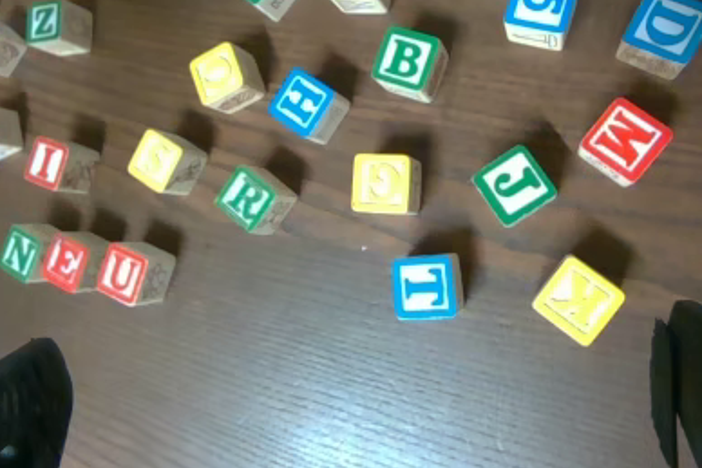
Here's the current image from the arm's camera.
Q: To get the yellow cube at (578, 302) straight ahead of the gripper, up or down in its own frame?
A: Down.
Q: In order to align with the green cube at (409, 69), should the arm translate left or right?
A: Right.
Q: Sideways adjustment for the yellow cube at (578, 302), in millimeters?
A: 105 millimeters right.
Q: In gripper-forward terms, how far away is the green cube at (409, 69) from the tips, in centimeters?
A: ~22.7 centimeters.
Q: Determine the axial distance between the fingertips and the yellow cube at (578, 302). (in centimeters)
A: ~14.4 centimeters.
